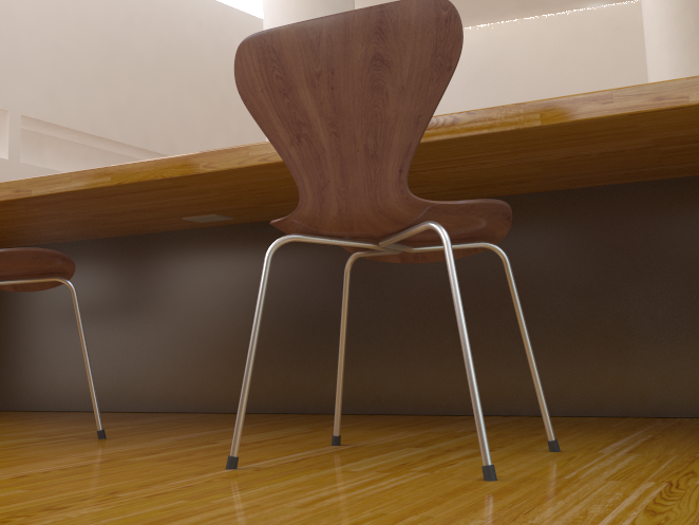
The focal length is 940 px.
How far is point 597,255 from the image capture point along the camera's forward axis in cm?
234

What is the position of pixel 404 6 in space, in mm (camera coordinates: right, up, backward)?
(82, 379, -1378)

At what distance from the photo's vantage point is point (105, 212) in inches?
97.8

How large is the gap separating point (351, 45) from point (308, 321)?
1.36m

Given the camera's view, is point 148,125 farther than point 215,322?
Yes

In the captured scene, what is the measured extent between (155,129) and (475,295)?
3.95 metres

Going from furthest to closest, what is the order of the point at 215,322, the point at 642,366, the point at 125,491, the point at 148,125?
the point at 148,125 → the point at 215,322 → the point at 642,366 → the point at 125,491

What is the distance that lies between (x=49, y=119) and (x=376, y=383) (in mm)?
3247

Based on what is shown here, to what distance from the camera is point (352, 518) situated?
102cm

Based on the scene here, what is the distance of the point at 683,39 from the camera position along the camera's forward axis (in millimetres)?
5969

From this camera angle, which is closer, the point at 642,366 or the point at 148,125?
the point at 642,366

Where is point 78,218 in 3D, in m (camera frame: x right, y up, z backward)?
(-0.75, 0.12, -2.56)

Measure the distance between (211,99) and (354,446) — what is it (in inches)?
203

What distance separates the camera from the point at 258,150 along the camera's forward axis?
1927mm

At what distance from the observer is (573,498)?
1.13 meters

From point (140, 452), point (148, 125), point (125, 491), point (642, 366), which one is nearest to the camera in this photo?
point (125, 491)

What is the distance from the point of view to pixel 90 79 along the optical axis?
17.7 ft

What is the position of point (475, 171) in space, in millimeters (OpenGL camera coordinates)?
(278, 202, -2089)

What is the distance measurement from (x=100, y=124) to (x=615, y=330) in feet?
12.9

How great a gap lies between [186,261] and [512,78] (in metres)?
5.94

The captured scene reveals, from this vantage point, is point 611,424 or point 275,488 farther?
point 611,424

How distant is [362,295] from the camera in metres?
2.60

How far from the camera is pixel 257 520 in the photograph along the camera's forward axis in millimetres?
1013
